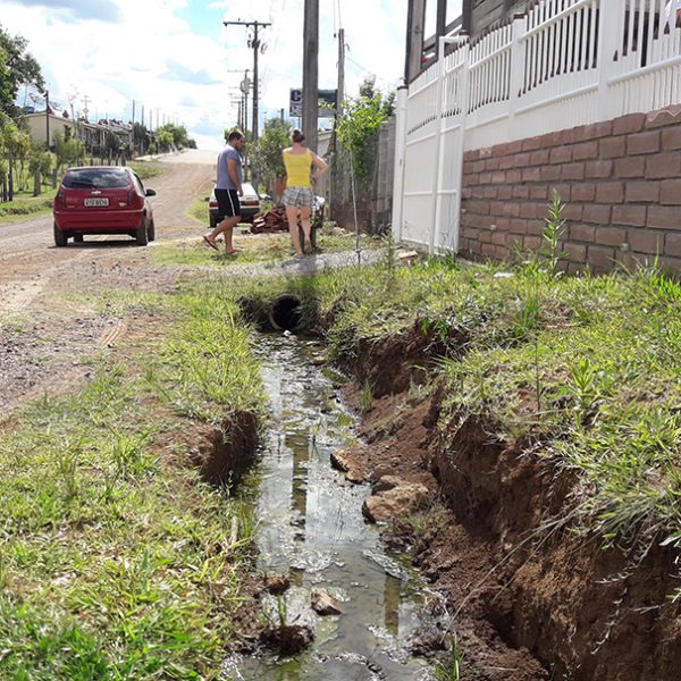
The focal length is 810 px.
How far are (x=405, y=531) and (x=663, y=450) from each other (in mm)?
1551

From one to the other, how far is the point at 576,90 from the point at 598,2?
63 centimetres

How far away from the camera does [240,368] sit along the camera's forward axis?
5488mm

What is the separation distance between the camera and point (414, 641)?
10.2 ft

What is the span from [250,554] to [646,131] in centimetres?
366

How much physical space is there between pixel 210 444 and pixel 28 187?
45705 millimetres

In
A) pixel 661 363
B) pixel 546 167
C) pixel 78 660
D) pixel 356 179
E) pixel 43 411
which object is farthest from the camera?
pixel 356 179

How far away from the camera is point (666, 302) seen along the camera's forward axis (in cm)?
432

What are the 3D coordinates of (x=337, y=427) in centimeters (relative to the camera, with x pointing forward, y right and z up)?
(565, -2, -61)

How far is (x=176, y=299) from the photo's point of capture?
8102 mm

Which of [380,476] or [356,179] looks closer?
[380,476]

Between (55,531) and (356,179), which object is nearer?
(55,531)

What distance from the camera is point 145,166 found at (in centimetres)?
7044

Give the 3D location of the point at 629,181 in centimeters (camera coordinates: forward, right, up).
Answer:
(538, 193, 106)

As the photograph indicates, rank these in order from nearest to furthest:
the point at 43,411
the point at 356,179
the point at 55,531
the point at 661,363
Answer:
1. the point at 55,531
2. the point at 661,363
3. the point at 43,411
4. the point at 356,179

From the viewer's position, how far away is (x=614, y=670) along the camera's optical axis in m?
2.46

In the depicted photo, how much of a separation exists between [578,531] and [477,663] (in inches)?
25.8

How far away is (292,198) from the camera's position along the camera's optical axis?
11078 millimetres

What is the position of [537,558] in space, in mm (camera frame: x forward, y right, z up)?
(3062, 747, -829)

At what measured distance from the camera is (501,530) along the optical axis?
11.4 feet

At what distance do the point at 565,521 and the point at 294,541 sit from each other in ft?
4.73

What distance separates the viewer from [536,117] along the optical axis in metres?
7.05

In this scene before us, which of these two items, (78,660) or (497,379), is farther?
(497,379)
